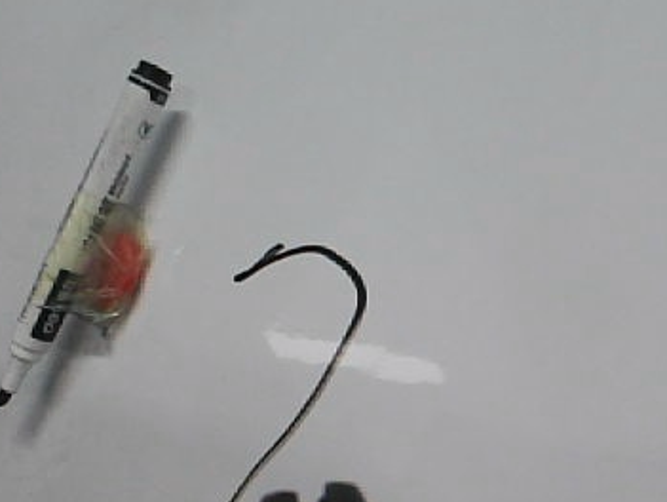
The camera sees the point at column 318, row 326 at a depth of 30 cm.
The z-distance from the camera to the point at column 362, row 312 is 30 cm.
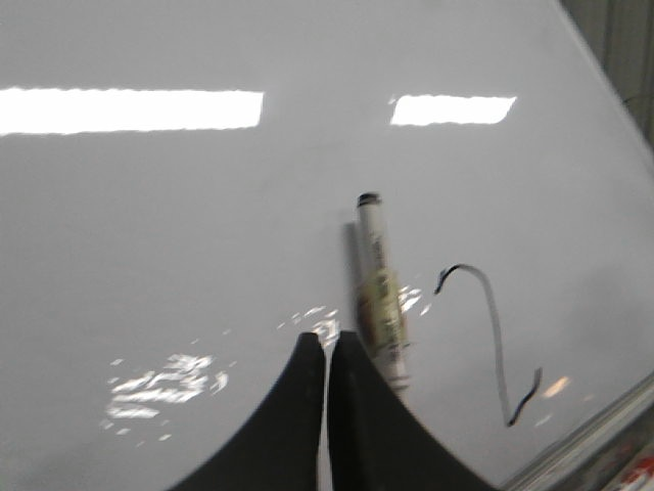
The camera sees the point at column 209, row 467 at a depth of 6 cm.
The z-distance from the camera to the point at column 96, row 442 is 21 cm.
